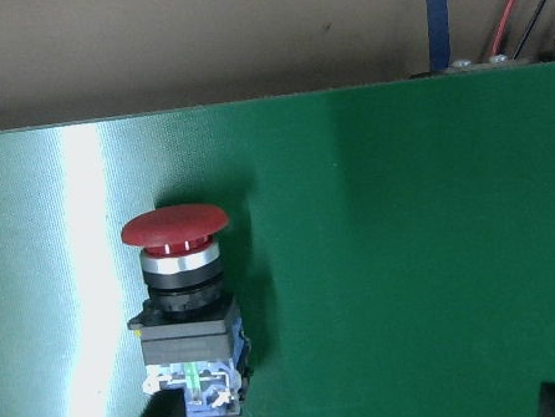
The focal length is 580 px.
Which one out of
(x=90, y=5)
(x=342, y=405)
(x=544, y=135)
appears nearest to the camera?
(x=544, y=135)

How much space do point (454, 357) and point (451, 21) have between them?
0.161 m

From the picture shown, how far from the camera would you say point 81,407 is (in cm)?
25.6

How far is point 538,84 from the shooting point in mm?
216

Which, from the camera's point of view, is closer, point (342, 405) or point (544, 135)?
point (544, 135)

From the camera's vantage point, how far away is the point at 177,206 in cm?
23.3

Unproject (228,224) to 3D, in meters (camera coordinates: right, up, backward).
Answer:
(-0.020, -0.007, -0.238)

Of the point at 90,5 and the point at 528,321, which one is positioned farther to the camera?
the point at 90,5

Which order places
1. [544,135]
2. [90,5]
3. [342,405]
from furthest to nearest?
[90,5], [342,405], [544,135]

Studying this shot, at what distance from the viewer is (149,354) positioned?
0.702ft

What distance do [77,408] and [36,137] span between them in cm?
11.6

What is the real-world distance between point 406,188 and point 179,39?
14.1 centimetres

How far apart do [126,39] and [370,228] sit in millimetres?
159

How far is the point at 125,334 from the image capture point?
0.250m

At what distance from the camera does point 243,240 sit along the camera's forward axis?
0.239m

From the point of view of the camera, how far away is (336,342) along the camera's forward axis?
9.56 inches

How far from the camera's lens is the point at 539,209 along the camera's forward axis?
8.91 inches

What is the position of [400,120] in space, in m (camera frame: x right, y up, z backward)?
(0.048, 0.035, -0.224)

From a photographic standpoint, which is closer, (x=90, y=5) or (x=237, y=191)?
(x=237, y=191)

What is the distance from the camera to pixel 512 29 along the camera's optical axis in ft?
0.913

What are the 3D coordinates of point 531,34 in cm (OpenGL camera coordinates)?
(12.7, 8.7, -27.8)

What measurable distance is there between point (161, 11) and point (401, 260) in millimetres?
171
